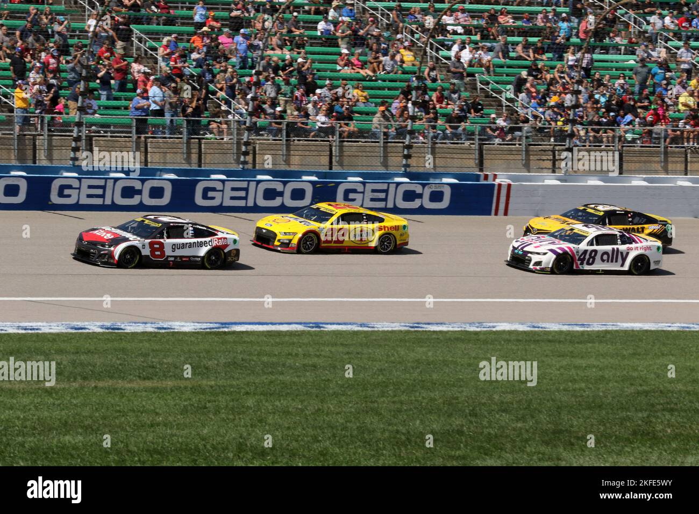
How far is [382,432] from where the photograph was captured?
9336 millimetres

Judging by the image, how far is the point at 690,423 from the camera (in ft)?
33.0

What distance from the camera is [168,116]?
89.9ft

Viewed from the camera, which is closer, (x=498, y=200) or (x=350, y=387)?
(x=350, y=387)

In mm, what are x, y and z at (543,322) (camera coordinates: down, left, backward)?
(1163, -3433, -17953)

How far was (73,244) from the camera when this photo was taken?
22.3m

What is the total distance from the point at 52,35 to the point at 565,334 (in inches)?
787

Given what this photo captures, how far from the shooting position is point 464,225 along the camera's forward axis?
2742cm

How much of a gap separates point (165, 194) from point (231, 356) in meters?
14.0

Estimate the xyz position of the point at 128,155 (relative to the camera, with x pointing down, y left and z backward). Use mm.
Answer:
(-2640, 5750, -26484)

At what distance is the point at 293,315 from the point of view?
17672 mm

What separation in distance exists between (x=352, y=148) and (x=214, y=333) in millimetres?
13918

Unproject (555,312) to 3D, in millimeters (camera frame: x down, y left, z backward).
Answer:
(1039, -3851, -18984)

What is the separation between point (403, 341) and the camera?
15.1 m

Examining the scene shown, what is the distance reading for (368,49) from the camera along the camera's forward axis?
3369 cm

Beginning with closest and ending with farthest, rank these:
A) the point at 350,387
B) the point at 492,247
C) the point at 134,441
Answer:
1. the point at 134,441
2. the point at 350,387
3. the point at 492,247

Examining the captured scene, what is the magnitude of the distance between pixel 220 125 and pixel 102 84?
3.94 metres

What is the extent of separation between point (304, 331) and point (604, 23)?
26.9m

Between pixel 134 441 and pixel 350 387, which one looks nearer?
pixel 134 441

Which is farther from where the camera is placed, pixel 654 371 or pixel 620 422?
pixel 654 371

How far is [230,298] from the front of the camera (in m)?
18.7

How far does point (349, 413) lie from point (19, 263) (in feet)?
40.8

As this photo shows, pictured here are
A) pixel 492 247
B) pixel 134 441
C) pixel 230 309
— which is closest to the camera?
pixel 134 441
